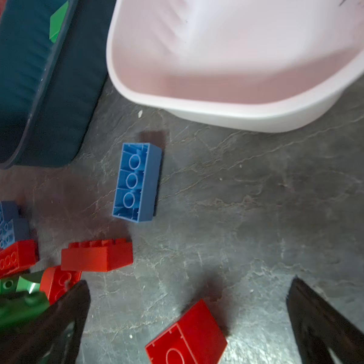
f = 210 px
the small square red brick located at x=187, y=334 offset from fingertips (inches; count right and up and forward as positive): (+0.1, -1.9, +0.3)
